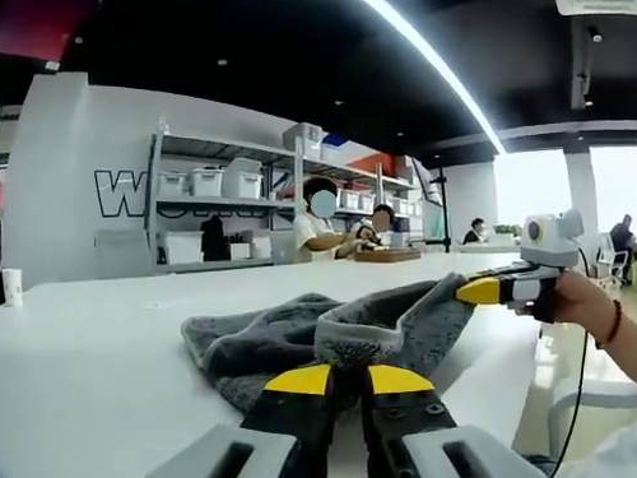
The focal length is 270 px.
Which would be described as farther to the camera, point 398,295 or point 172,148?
point 172,148

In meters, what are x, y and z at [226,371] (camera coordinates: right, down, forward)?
(-0.080, 0.109, 0.197)

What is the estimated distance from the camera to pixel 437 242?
7.019 feet

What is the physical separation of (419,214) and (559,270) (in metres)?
5.06

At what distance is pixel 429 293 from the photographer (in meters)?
0.24

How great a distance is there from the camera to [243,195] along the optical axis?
2408 mm

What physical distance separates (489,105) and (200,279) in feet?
14.69

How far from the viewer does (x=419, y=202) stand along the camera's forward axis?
4975 mm

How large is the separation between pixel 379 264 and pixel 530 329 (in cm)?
99.3

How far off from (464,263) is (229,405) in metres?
1.17

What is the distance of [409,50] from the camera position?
2282 mm

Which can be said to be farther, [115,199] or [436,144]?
[436,144]

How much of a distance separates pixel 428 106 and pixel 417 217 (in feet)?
7.08

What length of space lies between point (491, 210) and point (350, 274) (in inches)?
206.25

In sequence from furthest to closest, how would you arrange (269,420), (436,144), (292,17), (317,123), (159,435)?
(436,144), (317,123), (292,17), (159,435), (269,420)

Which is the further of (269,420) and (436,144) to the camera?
(436,144)

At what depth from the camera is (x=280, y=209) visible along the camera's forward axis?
3.30 meters

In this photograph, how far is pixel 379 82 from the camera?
2927mm

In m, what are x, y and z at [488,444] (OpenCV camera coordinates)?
(0.040, 0.050, 0.041)

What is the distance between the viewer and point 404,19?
1.49m

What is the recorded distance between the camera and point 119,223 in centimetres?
210.4

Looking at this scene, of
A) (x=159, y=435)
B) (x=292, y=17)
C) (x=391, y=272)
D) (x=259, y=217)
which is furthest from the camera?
(x=259, y=217)

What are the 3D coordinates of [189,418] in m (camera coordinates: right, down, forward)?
(-0.100, 0.131, 0.150)
